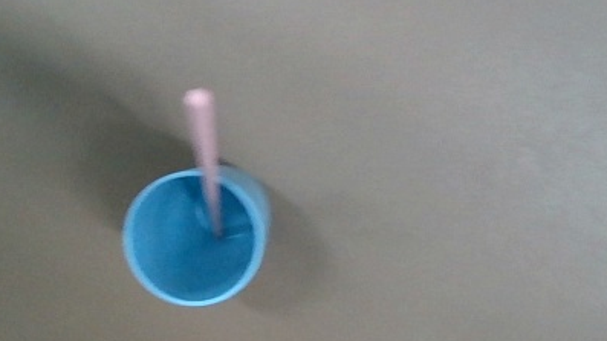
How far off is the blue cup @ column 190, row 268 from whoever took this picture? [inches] around 15.2 in
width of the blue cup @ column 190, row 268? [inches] around 3.2 in
